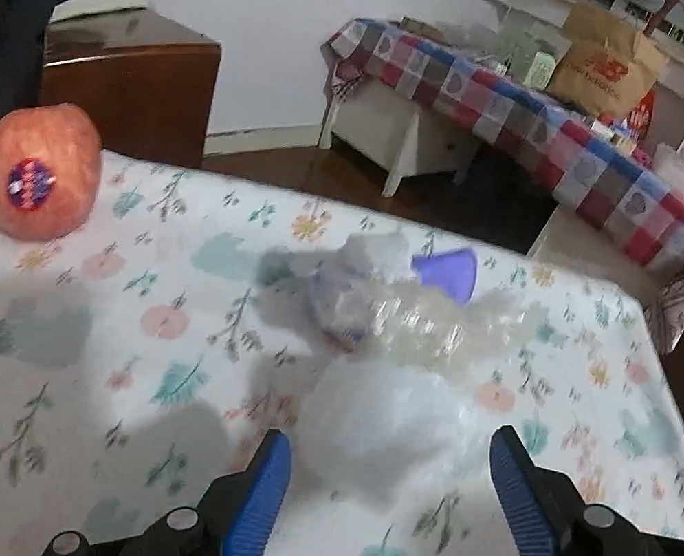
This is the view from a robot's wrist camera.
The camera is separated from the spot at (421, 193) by 1.524m.
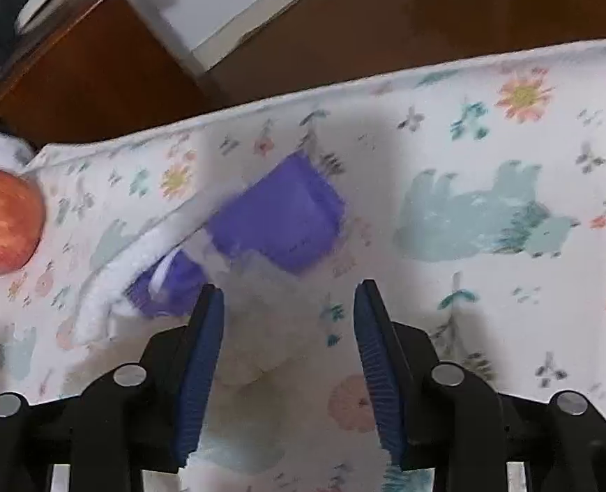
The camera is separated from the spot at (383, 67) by 0.903m.
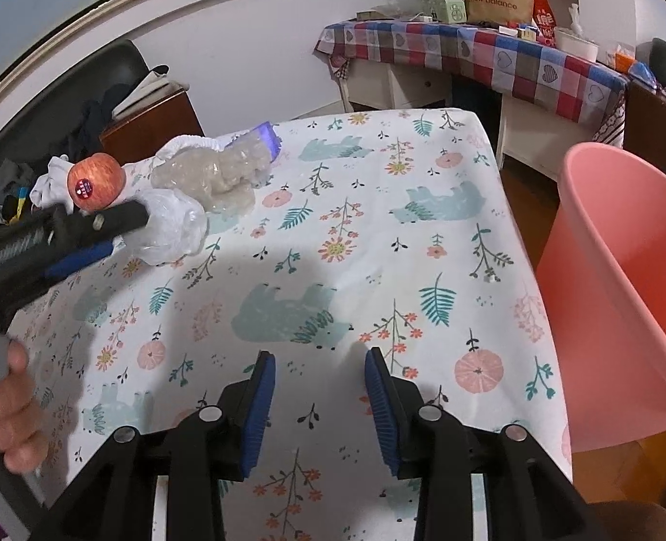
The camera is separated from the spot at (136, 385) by 0.139m.
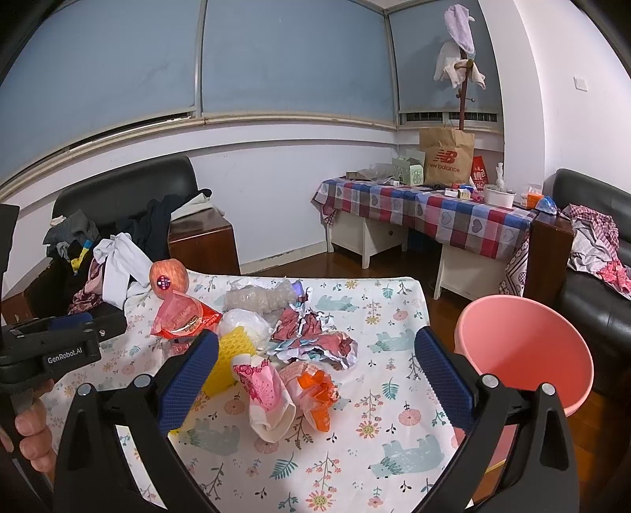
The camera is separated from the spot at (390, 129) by 1.771m.
